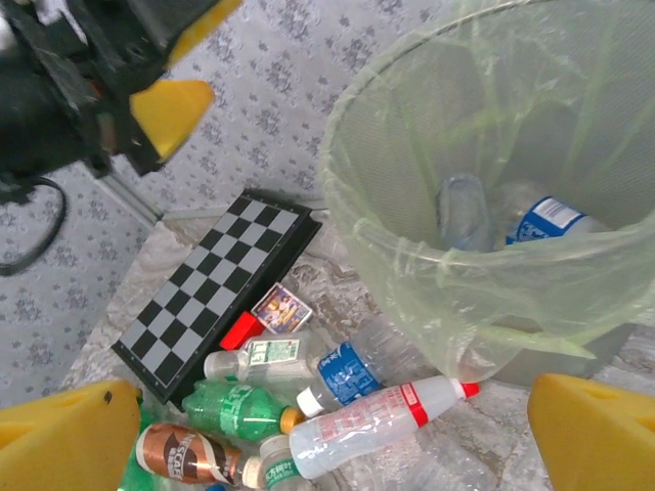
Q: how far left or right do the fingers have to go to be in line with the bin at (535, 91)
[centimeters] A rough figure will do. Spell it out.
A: nineteen centimetres right
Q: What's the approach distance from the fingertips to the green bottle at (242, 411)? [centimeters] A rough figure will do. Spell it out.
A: twenty-seven centimetres
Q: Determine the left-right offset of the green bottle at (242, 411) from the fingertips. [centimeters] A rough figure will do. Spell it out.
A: ten centimetres left
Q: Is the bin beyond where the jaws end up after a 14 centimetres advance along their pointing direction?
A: yes
